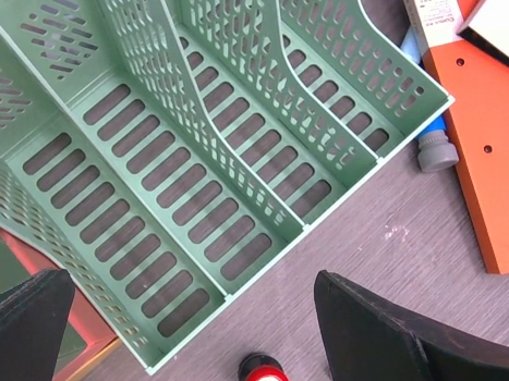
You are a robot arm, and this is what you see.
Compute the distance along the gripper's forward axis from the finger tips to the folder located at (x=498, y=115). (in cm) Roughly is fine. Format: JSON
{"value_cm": 25}

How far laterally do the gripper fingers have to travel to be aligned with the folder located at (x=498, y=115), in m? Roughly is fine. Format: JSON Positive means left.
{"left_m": -0.28}

